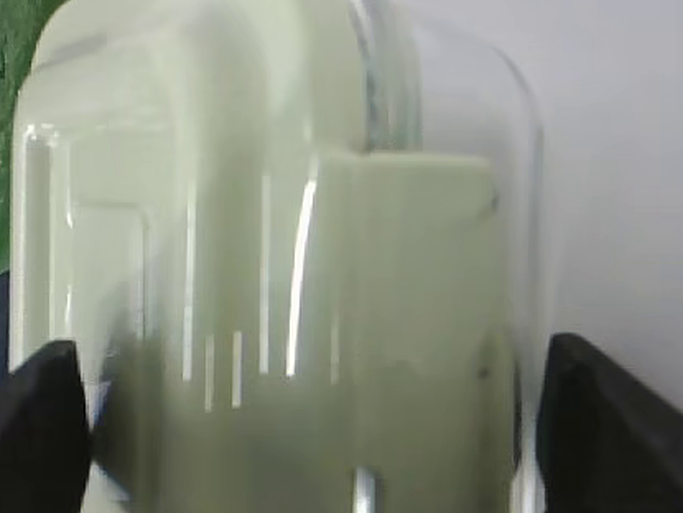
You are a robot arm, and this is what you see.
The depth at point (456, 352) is 0.096 metres.
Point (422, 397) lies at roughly 0.094 metres from the camera.
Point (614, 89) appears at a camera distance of 0.120 metres.
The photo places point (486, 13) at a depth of 0.138 metres.
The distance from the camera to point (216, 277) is 0.096 metres.
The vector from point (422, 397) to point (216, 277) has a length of 0.028 metres.
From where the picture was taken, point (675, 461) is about 0.087 metres away.
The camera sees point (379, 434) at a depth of 0.092 metres.
